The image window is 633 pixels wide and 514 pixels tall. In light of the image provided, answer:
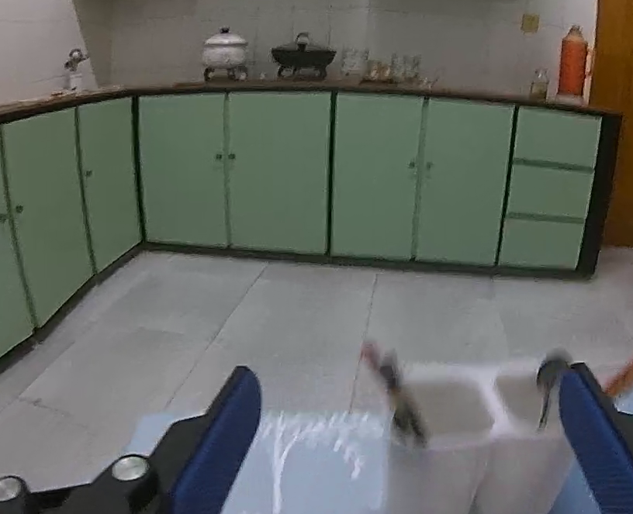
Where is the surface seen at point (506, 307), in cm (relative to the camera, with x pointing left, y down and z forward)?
(-72.7, 20.0, 172.8)

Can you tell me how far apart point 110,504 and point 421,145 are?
188.7 cm

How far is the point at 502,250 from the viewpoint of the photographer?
1931 millimetres

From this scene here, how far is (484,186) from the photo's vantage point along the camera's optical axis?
6.042 ft

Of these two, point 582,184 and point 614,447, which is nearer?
point 614,447

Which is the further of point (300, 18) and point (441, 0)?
point (300, 18)

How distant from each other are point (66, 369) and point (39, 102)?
2.934 feet

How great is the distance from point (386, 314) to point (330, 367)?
0.385 metres

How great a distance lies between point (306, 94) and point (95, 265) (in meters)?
1.127

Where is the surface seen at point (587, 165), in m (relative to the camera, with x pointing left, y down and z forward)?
(-1.108, -0.381, 1.708)

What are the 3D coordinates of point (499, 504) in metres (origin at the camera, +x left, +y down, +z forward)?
(-0.134, 0.196, 0.315)

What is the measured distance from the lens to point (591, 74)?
2021 mm

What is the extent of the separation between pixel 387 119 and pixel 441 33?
2.332 ft

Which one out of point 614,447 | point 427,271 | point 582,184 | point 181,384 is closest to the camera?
point 614,447

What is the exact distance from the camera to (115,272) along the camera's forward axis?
202.9 centimetres

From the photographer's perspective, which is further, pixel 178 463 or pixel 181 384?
pixel 181 384

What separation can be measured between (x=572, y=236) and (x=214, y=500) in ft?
6.803

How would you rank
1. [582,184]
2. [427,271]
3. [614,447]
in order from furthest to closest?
[427,271] → [582,184] → [614,447]

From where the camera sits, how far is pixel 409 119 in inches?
71.12

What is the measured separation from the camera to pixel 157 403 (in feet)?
4.083

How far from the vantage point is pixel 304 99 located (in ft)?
6.120

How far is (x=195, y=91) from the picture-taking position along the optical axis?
1.945 m

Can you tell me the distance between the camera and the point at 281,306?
69.82 inches
